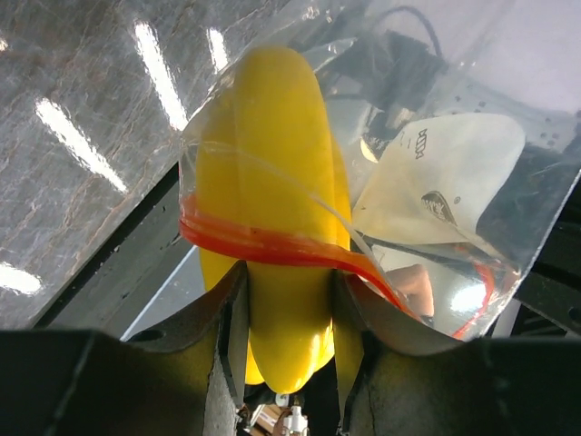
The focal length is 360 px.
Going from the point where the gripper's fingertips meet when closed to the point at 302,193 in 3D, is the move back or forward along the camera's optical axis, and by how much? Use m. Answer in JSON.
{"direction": "back", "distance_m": 0.028}

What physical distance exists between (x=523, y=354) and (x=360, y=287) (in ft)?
0.246

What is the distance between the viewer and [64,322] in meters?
0.291

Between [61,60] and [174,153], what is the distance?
0.131 m

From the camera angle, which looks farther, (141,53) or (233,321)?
(141,53)

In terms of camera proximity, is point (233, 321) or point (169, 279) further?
point (169, 279)

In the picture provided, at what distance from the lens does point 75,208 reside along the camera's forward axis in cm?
24.0

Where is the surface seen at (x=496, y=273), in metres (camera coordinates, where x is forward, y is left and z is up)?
(0.173, -0.098, -0.027)

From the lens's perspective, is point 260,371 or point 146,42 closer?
point 260,371

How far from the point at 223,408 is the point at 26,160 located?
0.185 m

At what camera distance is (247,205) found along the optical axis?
0.407 feet

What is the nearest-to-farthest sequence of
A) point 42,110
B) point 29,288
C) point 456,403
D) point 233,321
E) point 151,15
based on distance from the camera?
point 456,403, point 233,321, point 42,110, point 151,15, point 29,288

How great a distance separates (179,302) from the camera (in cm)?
48.1

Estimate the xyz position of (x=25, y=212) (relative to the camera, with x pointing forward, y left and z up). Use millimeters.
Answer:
(208, 160, 4)

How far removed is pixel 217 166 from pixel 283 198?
2.6cm

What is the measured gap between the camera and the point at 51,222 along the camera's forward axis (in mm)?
228

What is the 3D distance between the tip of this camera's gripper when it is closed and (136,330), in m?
0.335

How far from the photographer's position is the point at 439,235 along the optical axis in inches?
7.06

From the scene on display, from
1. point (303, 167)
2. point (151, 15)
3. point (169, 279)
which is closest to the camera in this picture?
point (303, 167)

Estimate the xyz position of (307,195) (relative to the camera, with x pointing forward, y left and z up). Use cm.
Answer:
(12.1, -0.4, 0.8)

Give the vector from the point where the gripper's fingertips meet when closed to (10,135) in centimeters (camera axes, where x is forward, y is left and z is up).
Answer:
(2.9, 14.3, 6.1)

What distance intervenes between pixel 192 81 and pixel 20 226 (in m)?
0.157

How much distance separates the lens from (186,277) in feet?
1.513

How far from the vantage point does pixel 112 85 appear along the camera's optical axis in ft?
0.710

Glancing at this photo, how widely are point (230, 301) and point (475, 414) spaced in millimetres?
70

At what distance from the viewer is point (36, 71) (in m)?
0.174

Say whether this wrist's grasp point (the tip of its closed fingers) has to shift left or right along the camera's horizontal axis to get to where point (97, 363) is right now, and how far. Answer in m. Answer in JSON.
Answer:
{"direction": "left", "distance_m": 0.020}
